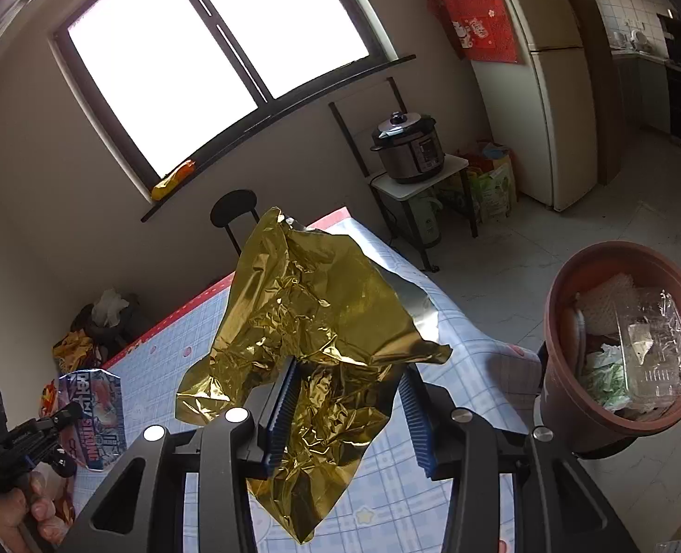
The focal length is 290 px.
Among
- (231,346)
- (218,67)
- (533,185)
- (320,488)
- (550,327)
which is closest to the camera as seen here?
(320,488)

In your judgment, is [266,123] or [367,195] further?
[367,195]

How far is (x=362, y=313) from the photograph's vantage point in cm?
10.2

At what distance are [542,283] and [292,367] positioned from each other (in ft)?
4.124

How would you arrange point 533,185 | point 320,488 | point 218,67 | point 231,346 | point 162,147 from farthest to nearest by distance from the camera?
point 533,185
point 162,147
point 218,67
point 231,346
point 320,488

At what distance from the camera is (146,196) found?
3.700 ft

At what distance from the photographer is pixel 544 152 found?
3.405 feet

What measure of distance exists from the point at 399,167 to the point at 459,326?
101.2 cm

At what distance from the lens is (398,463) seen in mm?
203

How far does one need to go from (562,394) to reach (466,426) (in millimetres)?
262

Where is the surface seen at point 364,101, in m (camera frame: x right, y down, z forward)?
(0.111, -0.863, 1.222)

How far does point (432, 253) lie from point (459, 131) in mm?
766

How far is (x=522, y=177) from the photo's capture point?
1305 millimetres

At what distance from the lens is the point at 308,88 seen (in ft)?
4.021

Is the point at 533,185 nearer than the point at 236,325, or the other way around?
the point at 236,325

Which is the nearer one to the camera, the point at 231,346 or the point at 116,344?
the point at 231,346

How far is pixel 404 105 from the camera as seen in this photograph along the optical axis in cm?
127.5

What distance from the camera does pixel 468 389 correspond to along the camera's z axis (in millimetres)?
192

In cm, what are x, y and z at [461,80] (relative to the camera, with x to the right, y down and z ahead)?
(67.5, -112.7, 124.2)

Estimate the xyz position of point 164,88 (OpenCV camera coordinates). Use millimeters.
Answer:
(-870, -934, 984)

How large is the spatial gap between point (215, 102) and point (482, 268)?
5.003 feet

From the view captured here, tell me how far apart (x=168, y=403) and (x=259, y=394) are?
1.549ft

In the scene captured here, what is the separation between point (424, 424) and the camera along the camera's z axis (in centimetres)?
7.3
